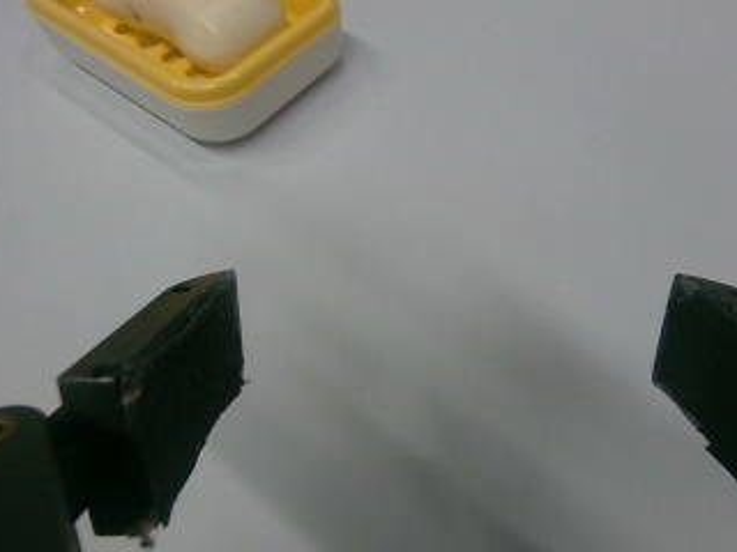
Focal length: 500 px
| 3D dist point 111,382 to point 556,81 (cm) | 24.8 |
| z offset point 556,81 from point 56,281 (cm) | 4.7 |
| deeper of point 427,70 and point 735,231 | point 427,70 |
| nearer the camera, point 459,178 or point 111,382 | point 111,382 |
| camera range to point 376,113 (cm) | 23.7 |
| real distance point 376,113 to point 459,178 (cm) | 5.3 |
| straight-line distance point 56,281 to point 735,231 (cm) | 27.4 |
